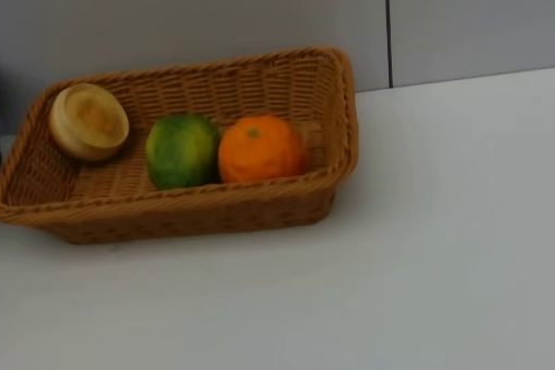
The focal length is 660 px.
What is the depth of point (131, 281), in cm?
53.9
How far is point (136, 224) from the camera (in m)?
0.542
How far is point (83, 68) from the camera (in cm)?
66.2
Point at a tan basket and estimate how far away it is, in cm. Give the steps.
Position in the image: (174, 214)
Opposite edges: (0, 169), (357, 131)
Size in the image = √((357 − 0)² + (169 − 131)²) = 359 px
Real size ≈ 30.2 cm
Distance = focal length × real size ÷ size in the image = 660 × 30.2 ÷ 359 = 55.5 cm
